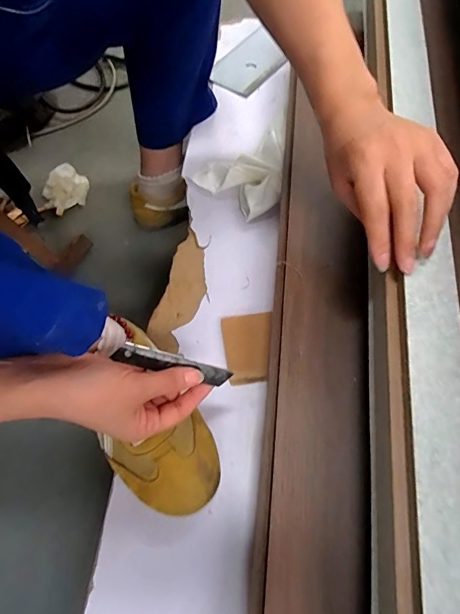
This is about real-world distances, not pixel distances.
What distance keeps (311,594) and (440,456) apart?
0.471 feet

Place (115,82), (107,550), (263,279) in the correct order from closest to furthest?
(107,550) → (263,279) → (115,82)

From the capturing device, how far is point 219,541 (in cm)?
37.4

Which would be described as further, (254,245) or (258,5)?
(254,245)

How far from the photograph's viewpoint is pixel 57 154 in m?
0.835

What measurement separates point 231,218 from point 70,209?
1.300 feet

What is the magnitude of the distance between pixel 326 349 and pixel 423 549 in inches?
6.94

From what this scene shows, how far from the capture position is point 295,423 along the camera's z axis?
0.343 metres

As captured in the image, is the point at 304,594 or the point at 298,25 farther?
the point at 298,25

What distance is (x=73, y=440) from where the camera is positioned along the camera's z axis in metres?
0.599

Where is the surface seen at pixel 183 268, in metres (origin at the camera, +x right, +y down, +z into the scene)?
(-0.062, -0.050, 0.513)

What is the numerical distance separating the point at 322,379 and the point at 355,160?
18.7cm

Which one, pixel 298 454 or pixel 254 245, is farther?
pixel 254 245

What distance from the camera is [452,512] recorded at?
0.234m

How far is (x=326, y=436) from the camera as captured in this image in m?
0.337

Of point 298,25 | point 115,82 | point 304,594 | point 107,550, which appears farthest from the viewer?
point 115,82

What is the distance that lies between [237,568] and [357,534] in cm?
13.2

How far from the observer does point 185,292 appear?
497mm

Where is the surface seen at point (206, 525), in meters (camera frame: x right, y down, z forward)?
(-0.024, 0.216, 0.379)

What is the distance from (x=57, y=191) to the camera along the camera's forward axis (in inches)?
29.54

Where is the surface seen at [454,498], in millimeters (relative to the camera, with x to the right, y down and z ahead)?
(137, 118, 237)

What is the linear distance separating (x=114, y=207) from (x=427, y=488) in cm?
71.7

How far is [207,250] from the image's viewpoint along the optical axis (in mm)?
522
